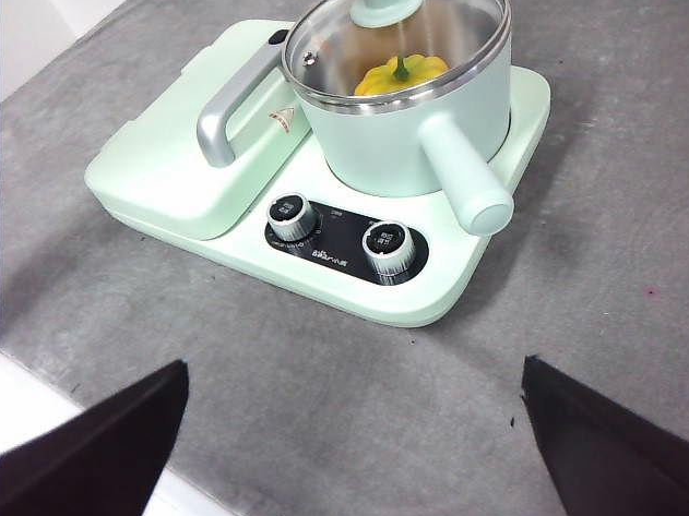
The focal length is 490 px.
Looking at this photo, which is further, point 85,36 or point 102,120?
point 85,36

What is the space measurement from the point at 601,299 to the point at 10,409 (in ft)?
1.555

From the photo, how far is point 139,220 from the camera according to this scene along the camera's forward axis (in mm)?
431

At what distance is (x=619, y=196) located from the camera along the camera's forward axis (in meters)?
0.381

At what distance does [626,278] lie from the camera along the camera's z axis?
1.118 ft

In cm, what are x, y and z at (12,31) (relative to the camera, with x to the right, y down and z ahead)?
(-53.9, -37.0, 80.6)

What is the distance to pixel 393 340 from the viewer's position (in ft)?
1.182

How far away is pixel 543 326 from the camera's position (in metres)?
0.336

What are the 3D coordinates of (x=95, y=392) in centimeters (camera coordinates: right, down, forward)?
(-20.2, 10.9, 40.7)

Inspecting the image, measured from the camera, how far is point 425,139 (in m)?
0.313

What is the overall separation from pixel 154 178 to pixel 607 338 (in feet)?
1.175

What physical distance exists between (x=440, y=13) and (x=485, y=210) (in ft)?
0.582

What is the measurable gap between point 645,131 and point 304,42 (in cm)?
29.2

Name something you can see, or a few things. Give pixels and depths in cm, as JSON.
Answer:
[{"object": "pumpkin", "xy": [402, 75], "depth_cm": 36.5}, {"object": "grey bench", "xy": [608, 270], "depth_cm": 34.7}]

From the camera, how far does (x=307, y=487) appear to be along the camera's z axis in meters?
0.317

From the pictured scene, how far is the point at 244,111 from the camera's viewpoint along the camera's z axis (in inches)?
15.67

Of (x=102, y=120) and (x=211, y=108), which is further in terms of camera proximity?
(x=102, y=120)
